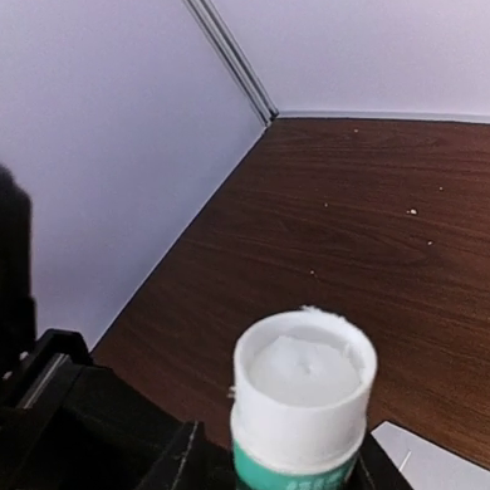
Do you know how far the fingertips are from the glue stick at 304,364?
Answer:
Approx. 4.6 cm
